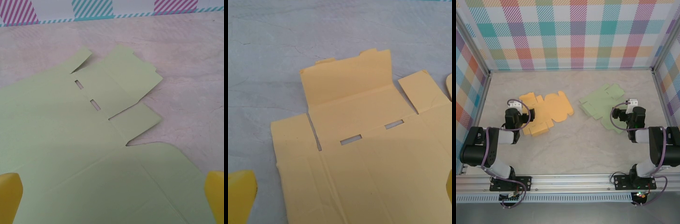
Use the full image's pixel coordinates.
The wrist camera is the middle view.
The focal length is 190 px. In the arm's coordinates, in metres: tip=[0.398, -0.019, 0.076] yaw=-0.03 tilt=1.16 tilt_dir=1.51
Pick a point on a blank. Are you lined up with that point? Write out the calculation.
Blank: pixel (391, 146)
Where the gripper would land if it went straight down: (346, 208)
Offset right in the image ≈ 0.041 m
Offset up in the image ≈ 0.050 m
Image right, in the arm's axes = (cos(yaw), sin(yaw)) = (cos(-0.03), sin(-0.03)) = (1.000, -0.030)
Image up, in the arm's axes = (-sin(yaw), cos(yaw)) = (0.030, 1.000)
Move = offset right * image right + offset up * image up = 0.041 * (1.000, -0.030) + 0.050 * (0.030, 1.000) = (0.043, 0.049) m
New position = tip + move = (0.398, -0.019) + (0.043, 0.049) = (0.441, 0.030) m
Distance to move = sqrt(0.043^2 + 0.049^2) = 0.065 m
Lined up (within 0.02 m)? 0.065 >= 0.02, so no
